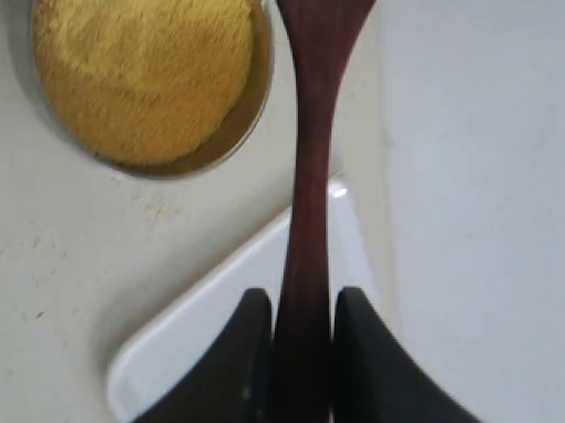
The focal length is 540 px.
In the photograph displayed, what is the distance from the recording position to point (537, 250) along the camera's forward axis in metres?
0.456

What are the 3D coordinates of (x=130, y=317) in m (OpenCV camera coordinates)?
(-0.097, 0.067, 0.358)

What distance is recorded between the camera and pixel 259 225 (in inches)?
16.81

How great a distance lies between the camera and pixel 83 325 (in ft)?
1.103

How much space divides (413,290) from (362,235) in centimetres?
10.3

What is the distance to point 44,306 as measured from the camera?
0.317 meters

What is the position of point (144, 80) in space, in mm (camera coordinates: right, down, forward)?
(-72, -69, 287)

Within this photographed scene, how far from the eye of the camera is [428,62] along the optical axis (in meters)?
0.472

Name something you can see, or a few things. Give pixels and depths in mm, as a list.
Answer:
- spoon [305,161]: 109 mm

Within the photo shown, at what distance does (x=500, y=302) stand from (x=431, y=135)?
6.55 inches

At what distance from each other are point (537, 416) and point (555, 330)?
99mm

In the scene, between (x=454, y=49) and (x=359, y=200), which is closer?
(x=454, y=49)

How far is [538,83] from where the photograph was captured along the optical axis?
40.9 cm

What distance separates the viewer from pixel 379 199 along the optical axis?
21.38 inches

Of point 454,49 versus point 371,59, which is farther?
point 371,59

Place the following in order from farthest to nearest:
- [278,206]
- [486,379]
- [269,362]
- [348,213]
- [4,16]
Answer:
1. [486,379]
2. [348,213]
3. [278,206]
4. [4,16]
5. [269,362]

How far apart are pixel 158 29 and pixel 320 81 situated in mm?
202

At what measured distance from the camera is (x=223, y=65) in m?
0.316
